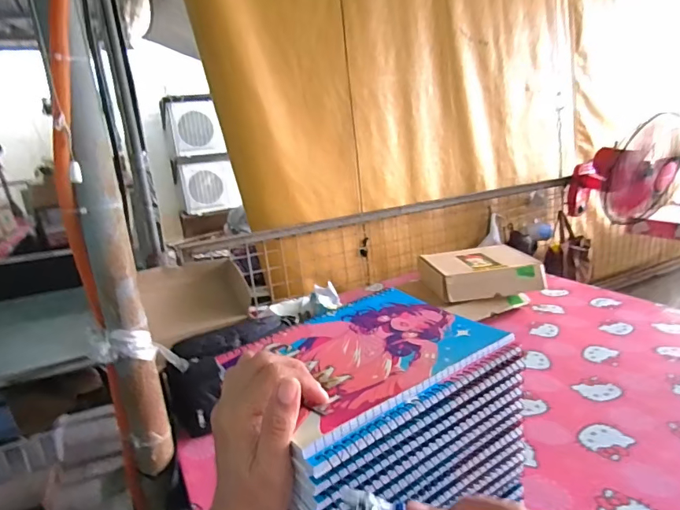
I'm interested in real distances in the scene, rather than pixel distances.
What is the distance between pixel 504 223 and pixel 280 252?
947 millimetres

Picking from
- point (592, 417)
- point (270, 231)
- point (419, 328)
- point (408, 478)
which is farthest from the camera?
point (270, 231)

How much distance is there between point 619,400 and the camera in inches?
31.90

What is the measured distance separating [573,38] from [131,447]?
7.299 feet

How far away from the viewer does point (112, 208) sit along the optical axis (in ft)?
2.082

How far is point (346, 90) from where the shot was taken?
1480mm

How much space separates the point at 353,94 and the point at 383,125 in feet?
0.497

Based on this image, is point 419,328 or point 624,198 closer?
point 419,328

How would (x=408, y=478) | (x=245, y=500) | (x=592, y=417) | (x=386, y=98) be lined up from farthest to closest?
(x=386, y=98), (x=592, y=417), (x=408, y=478), (x=245, y=500)

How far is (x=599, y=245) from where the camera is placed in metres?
2.113

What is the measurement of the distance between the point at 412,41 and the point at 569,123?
88.9 centimetres

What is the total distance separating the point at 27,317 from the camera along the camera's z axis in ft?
5.797

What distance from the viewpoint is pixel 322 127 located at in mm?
1440

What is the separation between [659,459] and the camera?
67.1cm

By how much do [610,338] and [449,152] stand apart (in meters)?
0.925

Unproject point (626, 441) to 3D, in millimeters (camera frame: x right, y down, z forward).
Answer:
(460, 300, 706)

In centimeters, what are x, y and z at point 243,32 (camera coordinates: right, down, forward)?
(-28.7, -66.1, 131.0)

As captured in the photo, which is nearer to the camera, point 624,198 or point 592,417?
point 592,417

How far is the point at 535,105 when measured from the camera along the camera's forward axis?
1.898 metres

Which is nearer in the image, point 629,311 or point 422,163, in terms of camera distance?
point 629,311

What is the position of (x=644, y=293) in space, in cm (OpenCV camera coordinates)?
(159.3, 20.3, 230.1)

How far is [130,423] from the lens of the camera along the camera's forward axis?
0.707 meters

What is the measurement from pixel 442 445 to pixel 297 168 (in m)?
1.196
